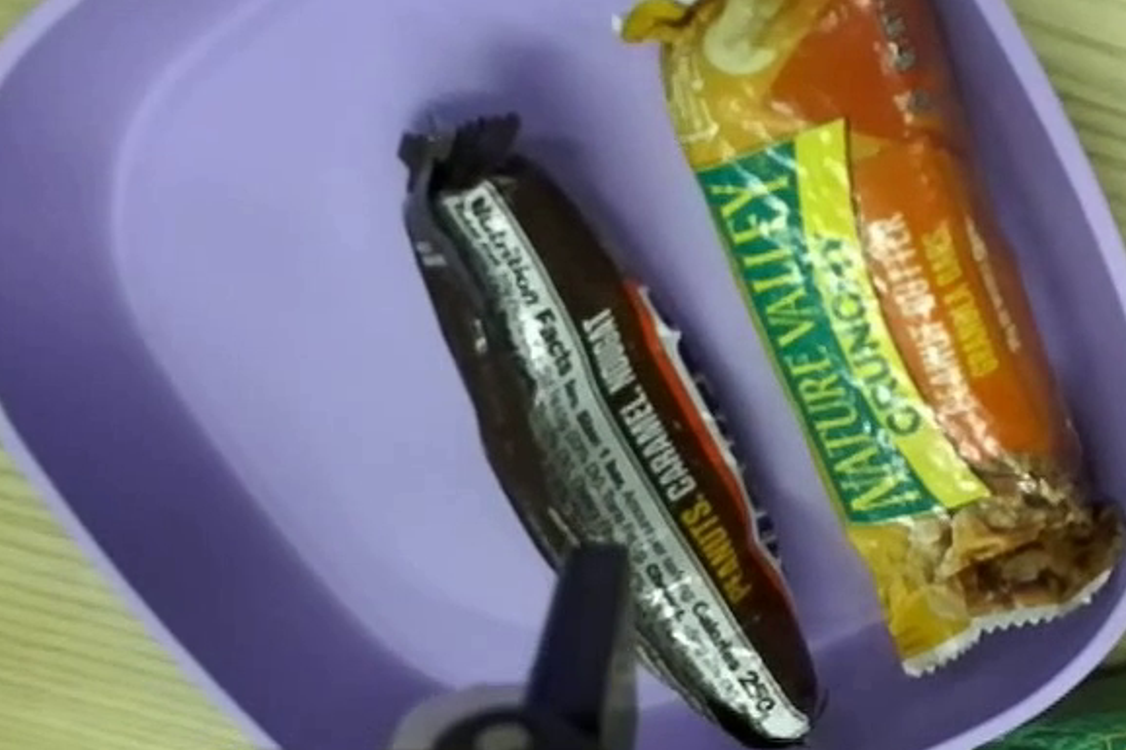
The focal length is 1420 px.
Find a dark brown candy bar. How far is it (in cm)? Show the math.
Position in the image: (602, 435)
Endpoints: (452, 132), (752, 744)
Size in the image = √((752 - 452)² + (744 - 132)²) = 682 px
True size ≈ 11.7 cm
Depth = focal length · true size / size in the image = 1420 · 11.7 / 682 = 24.4 cm
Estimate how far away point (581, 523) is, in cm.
23.9
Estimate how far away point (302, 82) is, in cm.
24.1
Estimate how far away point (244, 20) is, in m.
0.236
